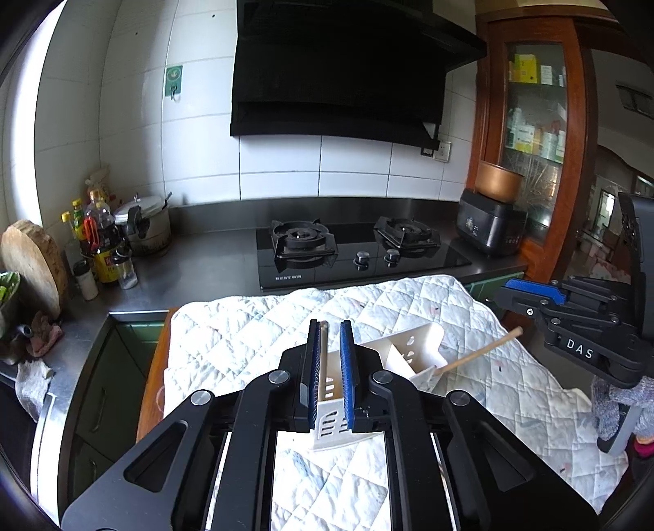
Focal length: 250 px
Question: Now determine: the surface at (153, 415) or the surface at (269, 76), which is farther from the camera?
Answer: The surface at (269, 76)

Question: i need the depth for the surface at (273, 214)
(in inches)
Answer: 39.5 inches

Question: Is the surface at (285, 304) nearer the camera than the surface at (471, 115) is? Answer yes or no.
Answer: Yes

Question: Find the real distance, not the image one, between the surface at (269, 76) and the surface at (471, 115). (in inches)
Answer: 41.0 inches

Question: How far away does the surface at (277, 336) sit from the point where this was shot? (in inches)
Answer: 18.1 inches

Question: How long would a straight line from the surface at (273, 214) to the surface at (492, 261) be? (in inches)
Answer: 36.3 inches

